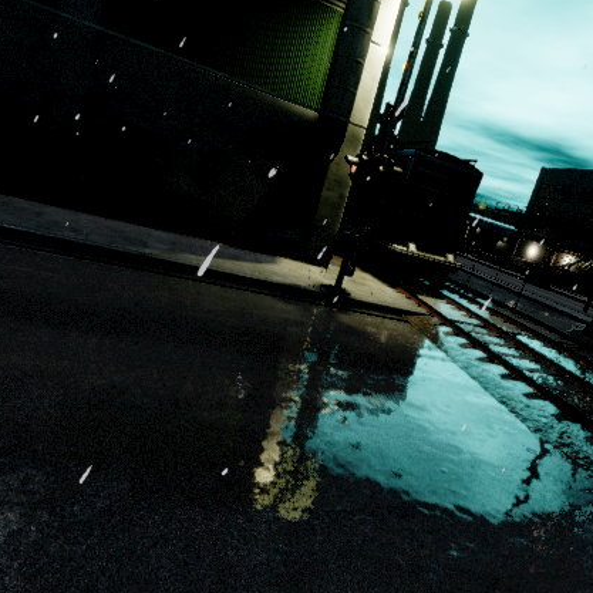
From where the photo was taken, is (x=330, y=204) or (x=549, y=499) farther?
(x=330, y=204)

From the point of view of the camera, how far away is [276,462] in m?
4.80

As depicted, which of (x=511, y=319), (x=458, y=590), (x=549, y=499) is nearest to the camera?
(x=458, y=590)

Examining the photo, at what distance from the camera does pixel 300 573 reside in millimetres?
3420

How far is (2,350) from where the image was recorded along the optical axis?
19.4ft

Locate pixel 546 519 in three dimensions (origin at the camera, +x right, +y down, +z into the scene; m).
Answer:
(2.92, 2.61, 4.77)

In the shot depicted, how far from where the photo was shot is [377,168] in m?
11.9

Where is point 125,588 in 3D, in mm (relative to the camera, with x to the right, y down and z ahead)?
(-1117, 1956, 3070)

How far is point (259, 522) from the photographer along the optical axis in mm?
3887

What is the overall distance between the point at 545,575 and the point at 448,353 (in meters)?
6.88

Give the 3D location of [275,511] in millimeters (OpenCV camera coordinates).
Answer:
(-176, 1968, 4063)

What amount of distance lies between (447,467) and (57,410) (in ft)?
14.7

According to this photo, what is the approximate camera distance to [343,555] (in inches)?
145

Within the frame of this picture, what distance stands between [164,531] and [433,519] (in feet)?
8.48

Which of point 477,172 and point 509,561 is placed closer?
point 509,561

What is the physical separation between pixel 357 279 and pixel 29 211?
9749 millimetres

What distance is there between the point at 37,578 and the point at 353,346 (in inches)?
277

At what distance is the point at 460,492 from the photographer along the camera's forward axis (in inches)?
195

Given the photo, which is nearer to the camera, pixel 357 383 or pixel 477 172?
pixel 357 383

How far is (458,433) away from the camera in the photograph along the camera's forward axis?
256 inches

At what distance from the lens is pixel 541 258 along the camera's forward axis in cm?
6056

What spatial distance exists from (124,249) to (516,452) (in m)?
9.45

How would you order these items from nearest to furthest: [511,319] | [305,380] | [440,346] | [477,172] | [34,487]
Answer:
[34,487] < [305,380] < [440,346] < [511,319] < [477,172]
